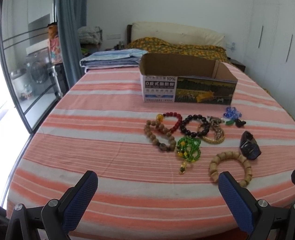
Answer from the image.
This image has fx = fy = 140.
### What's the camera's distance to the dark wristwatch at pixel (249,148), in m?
The depth is 0.232 meters.

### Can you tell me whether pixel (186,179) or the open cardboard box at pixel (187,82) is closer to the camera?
The closer one is pixel (186,179).

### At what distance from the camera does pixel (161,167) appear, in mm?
The camera is 234 millimeters from pixel (161,167).

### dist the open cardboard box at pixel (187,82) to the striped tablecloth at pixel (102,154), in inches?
~10.6 inches

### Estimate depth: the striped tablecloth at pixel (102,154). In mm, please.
Somewhere near 256 millimeters.

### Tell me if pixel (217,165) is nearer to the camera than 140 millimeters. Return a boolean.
False

